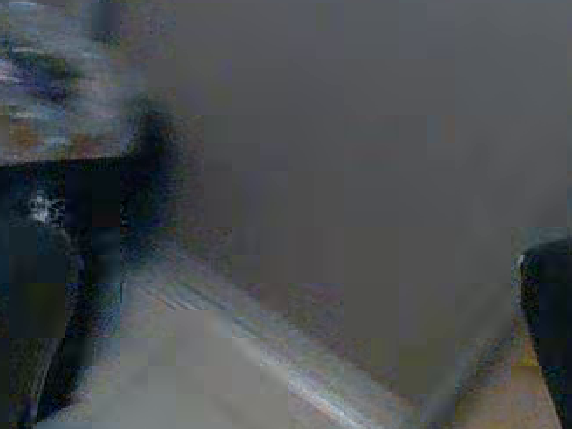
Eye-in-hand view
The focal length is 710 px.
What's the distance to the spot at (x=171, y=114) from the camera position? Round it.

Roughly 38 inches from the viewpoint.

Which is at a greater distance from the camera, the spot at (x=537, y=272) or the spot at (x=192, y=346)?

I'd go with the spot at (x=192, y=346).

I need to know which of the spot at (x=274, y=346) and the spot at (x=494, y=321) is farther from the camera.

The spot at (x=274, y=346), I'd say.

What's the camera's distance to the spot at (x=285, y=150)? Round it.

About 35 inches.

